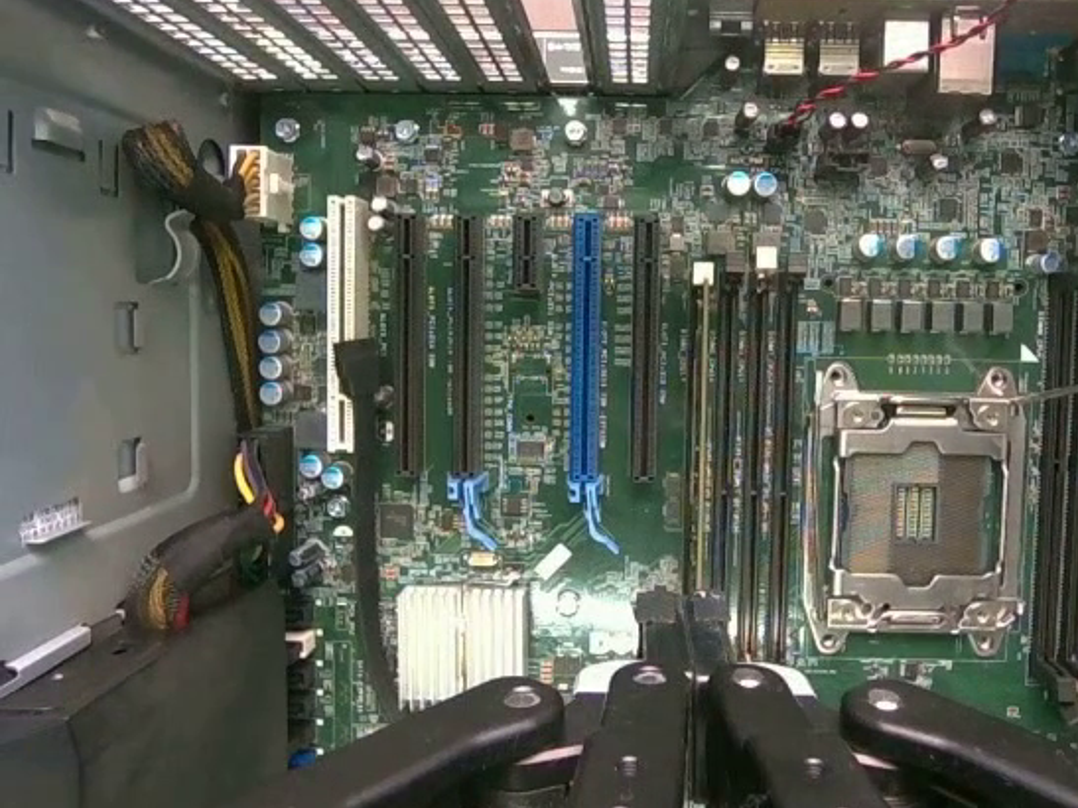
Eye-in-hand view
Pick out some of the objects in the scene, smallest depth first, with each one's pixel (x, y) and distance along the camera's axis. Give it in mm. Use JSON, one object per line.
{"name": "black cable bundle", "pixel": [162, 158], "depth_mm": 203}
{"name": "black cable bundle", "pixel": [192, 570], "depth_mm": 210}
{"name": "black expansion slot", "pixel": [732, 276], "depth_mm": 255}
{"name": "black expansion slot", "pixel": [791, 280], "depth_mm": 257}
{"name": "black expansion slot", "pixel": [759, 284], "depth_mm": 262}
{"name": "black expansion slot", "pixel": [410, 247], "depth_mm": 263}
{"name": "black expansion slot", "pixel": [527, 227], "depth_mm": 263}
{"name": "blue expansion slot", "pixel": [586, 485], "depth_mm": 263}
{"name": "black expansion slot", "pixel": [647, 286], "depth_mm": 264}
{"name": "silver heatsink", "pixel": [452, 639], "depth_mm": 270}
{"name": "black expansion slot", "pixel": [468, 339], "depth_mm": 271}
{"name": "silver CPU socket", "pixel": [913, 523], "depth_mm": 273}

